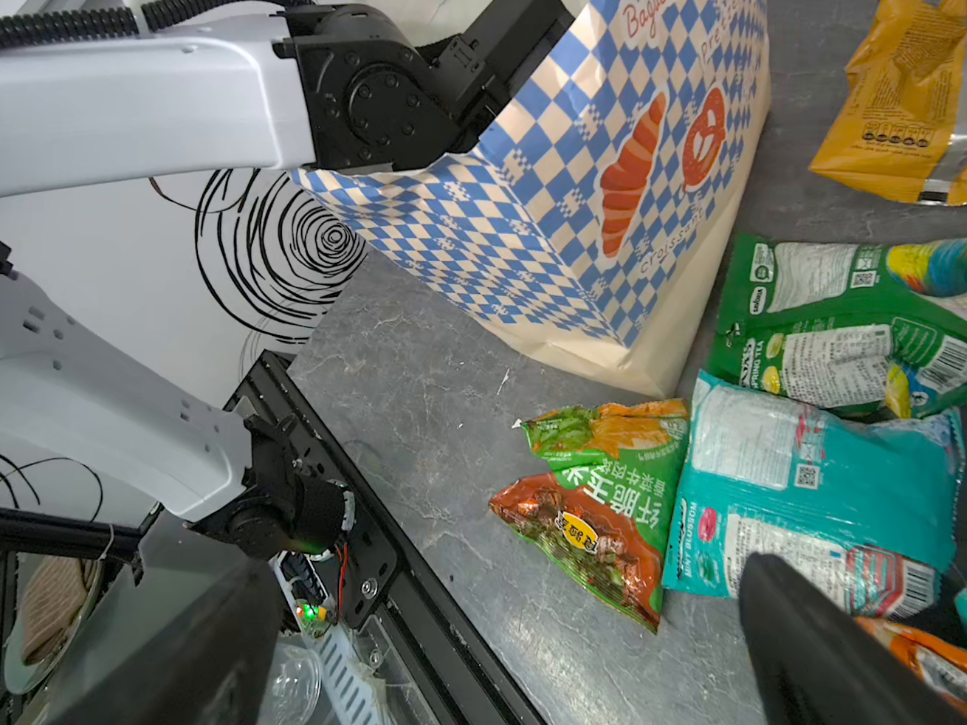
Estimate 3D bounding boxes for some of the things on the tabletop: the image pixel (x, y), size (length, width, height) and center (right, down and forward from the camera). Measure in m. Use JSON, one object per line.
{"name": "colorful candy bag", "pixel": [601, 514], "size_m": [0.128, 0.112, 0.063], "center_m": [0.080, 0.077, 0.361]}

